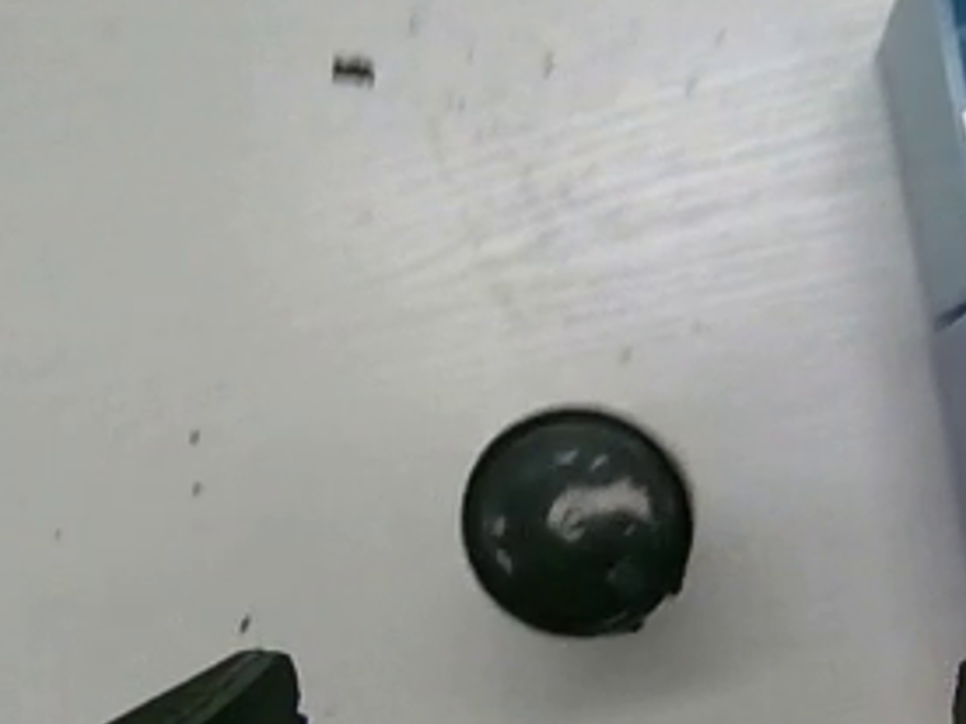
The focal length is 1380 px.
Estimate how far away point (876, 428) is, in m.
0.342
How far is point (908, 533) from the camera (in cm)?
34.3
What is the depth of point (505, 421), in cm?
34.4
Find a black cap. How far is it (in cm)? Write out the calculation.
Location: (579, 505)
Edge pixels: (463, 522), (691, 522)
Size in the image = 691 - 463 = 228 px
True size ≈ 4.0 cm
Distance = focal length * true size / size in the image = 1380 * 4.0 / 228 = 24.2 cm
